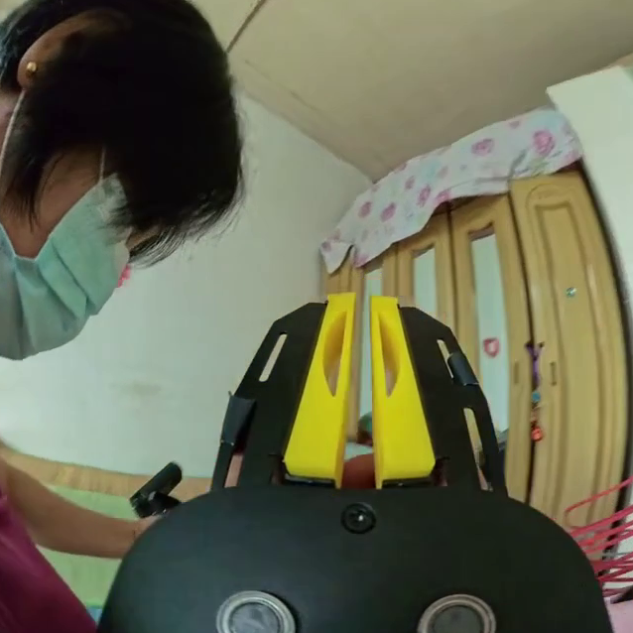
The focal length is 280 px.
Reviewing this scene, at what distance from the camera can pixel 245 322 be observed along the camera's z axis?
2.413 meters

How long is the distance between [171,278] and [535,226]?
255.5 centimetres

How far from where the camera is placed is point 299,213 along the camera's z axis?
2781mm

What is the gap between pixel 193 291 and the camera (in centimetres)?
218.1

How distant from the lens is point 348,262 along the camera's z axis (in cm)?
256.8

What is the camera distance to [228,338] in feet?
7.600

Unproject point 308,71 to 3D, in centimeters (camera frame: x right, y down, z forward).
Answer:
(-15.8, -230.1, 203.7)

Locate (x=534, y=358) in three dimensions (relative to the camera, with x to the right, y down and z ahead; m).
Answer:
(1.159, 0.243, 1.197)

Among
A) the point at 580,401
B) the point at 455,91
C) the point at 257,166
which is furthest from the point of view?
the point at 257,166

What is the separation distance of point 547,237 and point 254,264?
2270 millimetres

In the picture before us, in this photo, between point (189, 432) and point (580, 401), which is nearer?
point (580, 401)

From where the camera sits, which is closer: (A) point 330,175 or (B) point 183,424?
(B) point 183,424

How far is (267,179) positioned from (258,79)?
1.097 metres

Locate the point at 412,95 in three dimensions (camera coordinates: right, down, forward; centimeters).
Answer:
(82.2, -203.0, 196.9)

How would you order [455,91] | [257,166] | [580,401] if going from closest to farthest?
[580,401], [455,91], [257,166]

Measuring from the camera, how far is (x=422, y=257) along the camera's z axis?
203.1cm

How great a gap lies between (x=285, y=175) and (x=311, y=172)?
350mm

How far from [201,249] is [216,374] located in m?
1.040

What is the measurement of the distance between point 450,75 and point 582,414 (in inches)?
104.13

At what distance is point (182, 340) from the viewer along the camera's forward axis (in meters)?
2.097

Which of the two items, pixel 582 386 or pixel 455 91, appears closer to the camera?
pixel 582 386

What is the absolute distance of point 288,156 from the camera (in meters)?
2.735

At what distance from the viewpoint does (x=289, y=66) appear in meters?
2.009
